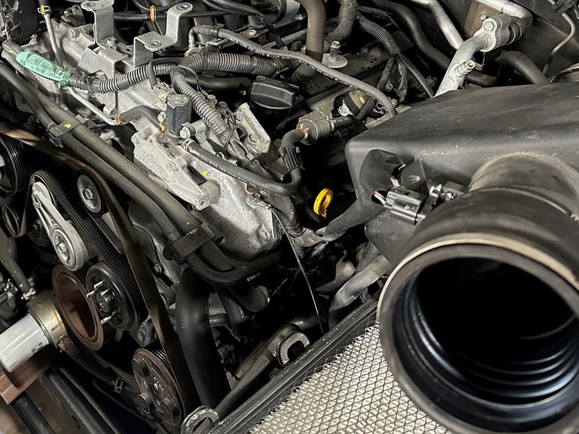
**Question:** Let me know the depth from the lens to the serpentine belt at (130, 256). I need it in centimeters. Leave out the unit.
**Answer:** 155

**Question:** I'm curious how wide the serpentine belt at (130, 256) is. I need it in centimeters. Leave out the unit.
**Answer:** 3

